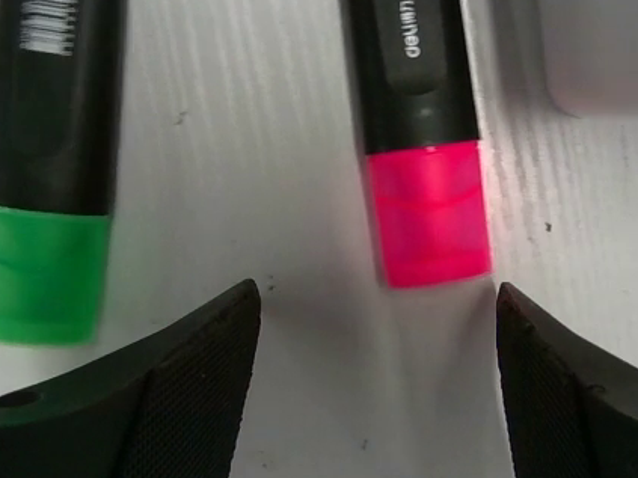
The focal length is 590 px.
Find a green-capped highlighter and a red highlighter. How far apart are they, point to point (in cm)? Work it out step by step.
Green-capped highlighter: at (59, 36), depth ≈ 12.8 cm
Red highlighter: at (421, 134), depth ≈ 13.3 cm
Difference in the image plane ≈ 8.2 cm
Depth difference = 13.3 − 12.8 = 0.5 cm
Total distance = √(difference in the image plane² + depth difference²) = √(8.2² + 0.5²) = 8.2 cm
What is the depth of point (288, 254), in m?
0.15
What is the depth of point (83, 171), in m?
0.13
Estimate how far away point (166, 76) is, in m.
0.14
